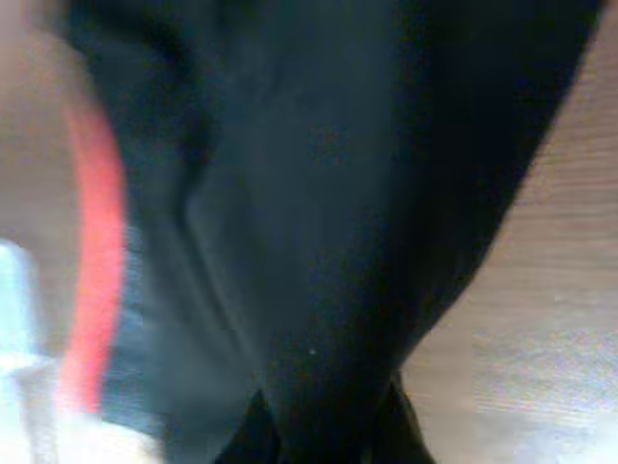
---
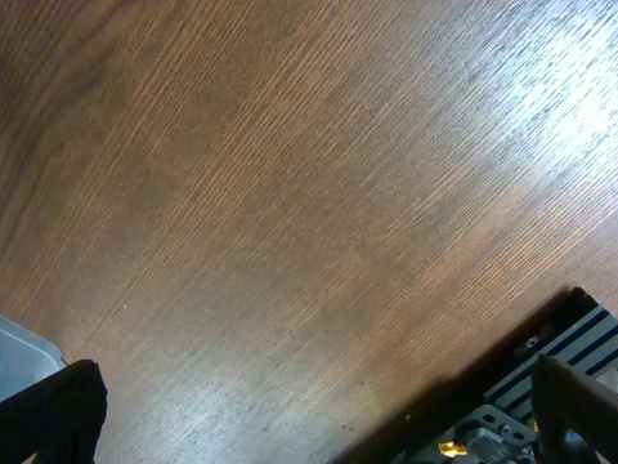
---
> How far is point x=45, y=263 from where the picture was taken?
25.9 centimetres.
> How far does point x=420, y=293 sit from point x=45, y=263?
24.4 centimetres.
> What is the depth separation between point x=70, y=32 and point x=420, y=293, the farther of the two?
8.5 centimetres.
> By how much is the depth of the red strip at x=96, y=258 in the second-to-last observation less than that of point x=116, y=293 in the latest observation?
6.5 centimetres.
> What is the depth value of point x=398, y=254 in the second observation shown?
27.1 centimetres.
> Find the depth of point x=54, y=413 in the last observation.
7.6 centimetres.
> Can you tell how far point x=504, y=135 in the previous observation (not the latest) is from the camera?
12.8 centimetres.
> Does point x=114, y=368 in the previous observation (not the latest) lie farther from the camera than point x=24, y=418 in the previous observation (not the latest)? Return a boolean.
False
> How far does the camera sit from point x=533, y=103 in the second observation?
23.2 centimetres.
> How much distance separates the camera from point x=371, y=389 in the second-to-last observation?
7.8 centimetres.
